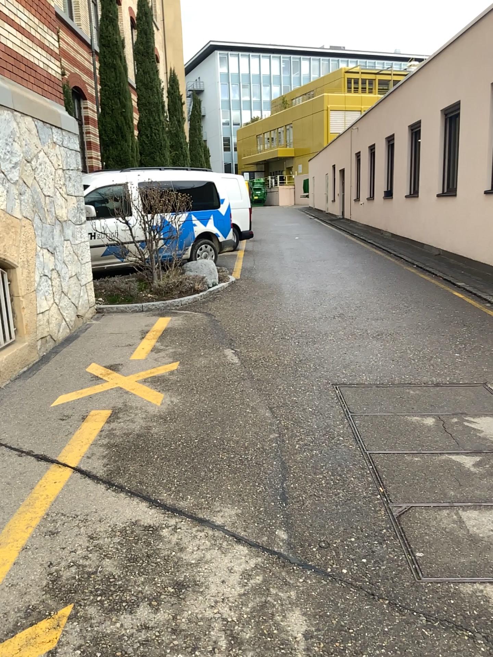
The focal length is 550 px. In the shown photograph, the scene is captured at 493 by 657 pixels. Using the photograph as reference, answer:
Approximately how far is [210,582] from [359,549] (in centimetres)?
67

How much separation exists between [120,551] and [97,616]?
36 cm

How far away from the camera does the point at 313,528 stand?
2.52 meters

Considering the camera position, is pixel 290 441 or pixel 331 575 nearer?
pixel 331 575

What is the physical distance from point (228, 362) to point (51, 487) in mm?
2296

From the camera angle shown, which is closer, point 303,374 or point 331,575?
point 331,575

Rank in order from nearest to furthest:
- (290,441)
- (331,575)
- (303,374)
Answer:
(331,575), (290,441), (303,374)

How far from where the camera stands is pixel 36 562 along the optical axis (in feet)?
7.46

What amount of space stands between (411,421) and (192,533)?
5.99 feet

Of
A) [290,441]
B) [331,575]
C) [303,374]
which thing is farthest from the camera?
[303,374]

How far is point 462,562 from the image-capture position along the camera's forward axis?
2.28 m

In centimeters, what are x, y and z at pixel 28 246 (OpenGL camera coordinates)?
(-192, 66, -484)

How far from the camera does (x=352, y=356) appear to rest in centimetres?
500

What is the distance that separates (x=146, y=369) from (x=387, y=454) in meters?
2.29

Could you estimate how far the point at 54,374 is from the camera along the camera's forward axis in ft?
15.2

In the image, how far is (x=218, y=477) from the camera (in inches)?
117

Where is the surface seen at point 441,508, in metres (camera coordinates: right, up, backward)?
(0.96, -0.91, -2.67)

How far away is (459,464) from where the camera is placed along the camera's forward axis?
122 inches

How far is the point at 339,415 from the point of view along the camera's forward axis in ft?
12.4

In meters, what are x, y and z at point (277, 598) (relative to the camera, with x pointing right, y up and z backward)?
(0.12, -1.06, -2.09)

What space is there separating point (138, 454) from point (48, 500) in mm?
608

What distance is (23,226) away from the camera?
4781 millimetres
